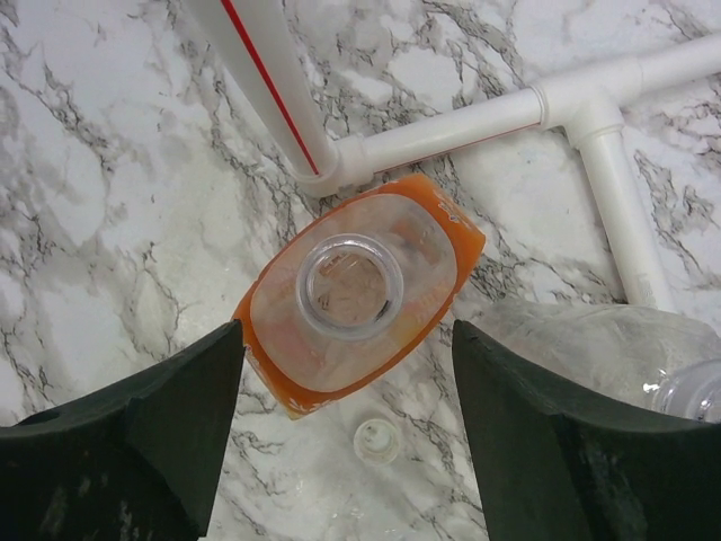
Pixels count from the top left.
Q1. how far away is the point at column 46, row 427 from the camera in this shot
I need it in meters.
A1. 0.067

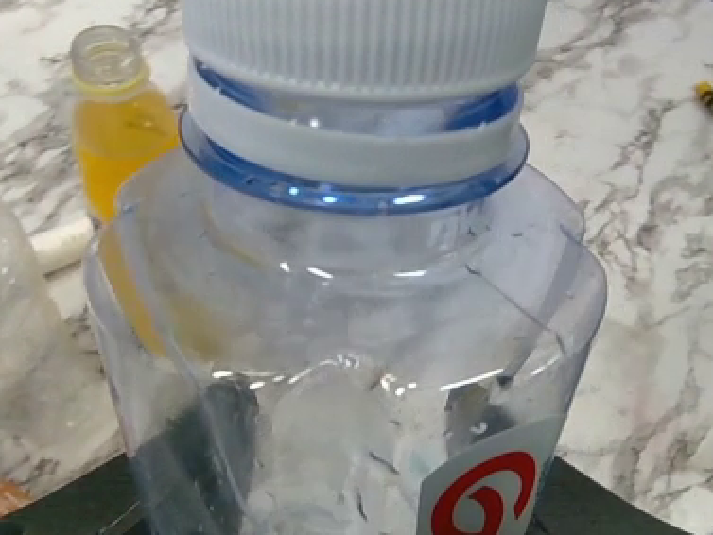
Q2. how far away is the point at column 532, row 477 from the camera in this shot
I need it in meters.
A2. 0.067

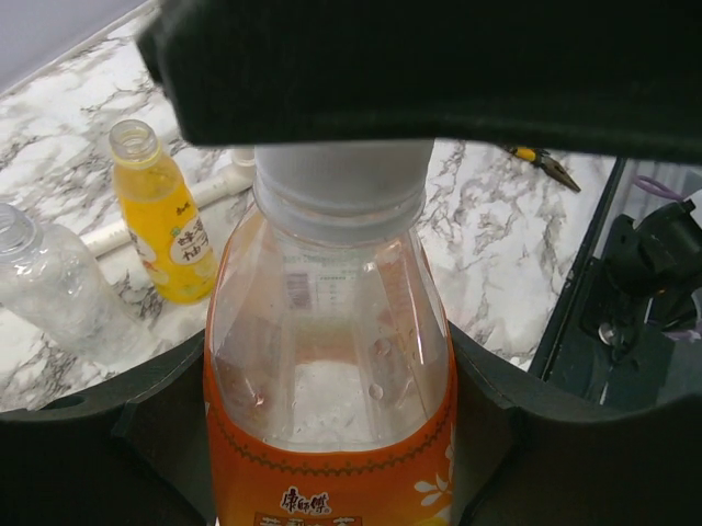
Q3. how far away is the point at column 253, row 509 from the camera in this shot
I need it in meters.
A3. 0.091

